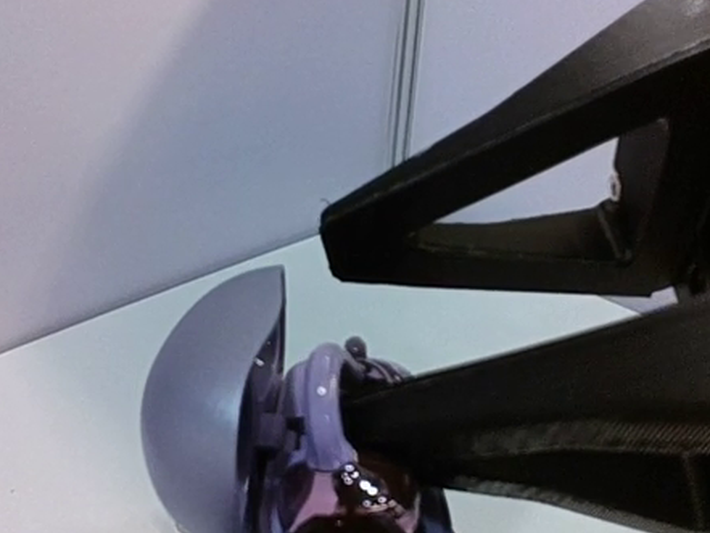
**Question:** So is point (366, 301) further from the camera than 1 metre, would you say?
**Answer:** no

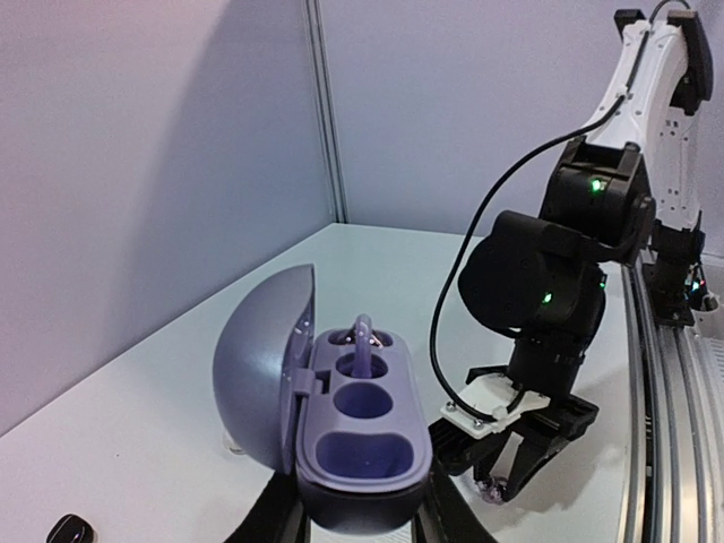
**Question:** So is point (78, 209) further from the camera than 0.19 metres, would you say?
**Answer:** yes

